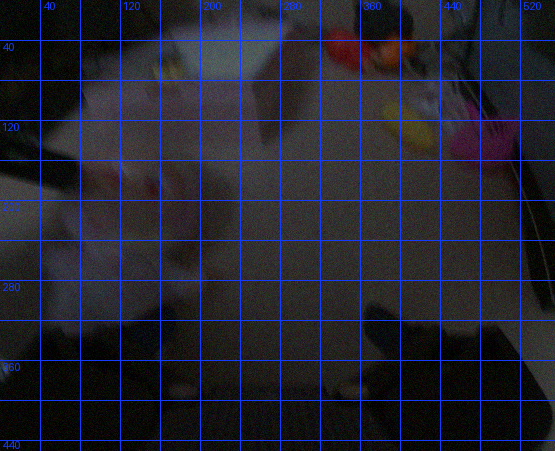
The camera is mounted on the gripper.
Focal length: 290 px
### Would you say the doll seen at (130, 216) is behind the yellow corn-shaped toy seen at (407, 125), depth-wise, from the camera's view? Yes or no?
No.

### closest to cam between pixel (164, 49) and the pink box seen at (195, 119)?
The pink box seen at (195, 119).

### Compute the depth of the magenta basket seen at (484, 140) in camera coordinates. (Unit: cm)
Roughly 20.0 cm.

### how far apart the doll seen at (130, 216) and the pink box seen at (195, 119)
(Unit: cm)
Roughly 13.4 cm.

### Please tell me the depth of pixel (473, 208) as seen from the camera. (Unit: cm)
Roughly 20.4 cm.

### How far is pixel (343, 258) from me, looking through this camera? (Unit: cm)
Roughly 18.3 cm.

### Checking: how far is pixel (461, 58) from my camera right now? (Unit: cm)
Roughly 33.8 cm.

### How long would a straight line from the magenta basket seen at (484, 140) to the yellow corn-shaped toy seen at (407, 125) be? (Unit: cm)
Roughly 7.6 cm.

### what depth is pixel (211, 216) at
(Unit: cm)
Roughly 20.9 cm.

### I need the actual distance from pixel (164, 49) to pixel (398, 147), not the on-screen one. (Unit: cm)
Roughly 35.0 cm.

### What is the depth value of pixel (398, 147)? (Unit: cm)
Roughly 25.0 cm.

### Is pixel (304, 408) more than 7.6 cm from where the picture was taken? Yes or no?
No.

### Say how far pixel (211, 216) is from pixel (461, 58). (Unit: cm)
Roughly 45.5 cm.

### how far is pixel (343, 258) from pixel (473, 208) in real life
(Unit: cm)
Roughly 13.0 cm.

